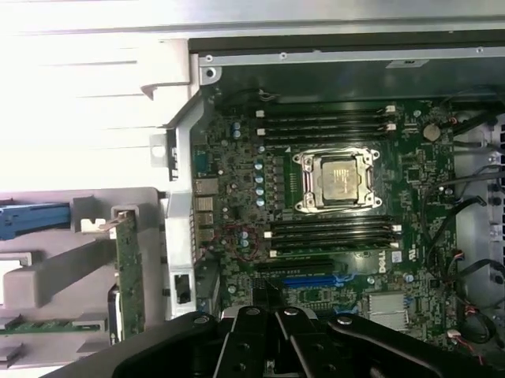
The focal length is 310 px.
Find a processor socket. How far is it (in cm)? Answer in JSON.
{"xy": [337, 173], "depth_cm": 35.5}
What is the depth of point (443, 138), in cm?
36.5
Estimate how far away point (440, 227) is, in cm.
35.3
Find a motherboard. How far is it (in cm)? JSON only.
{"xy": [309, 189], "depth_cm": 35.8}
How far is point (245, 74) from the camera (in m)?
0.238
